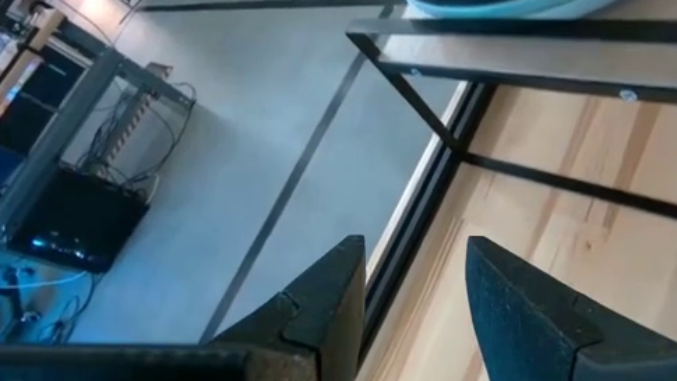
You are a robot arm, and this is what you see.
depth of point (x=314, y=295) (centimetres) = 7
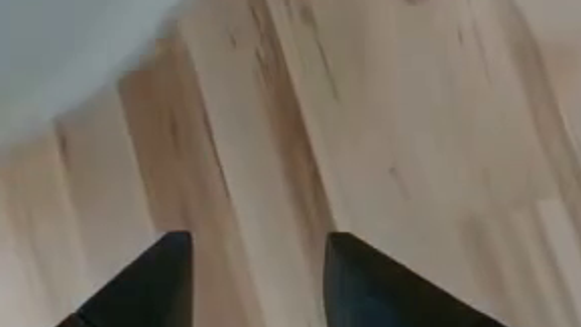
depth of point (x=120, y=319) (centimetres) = 7
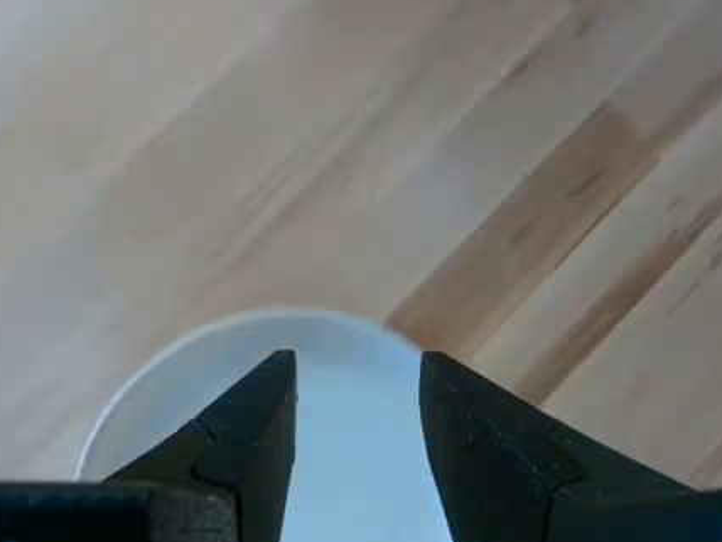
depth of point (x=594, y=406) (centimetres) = 29
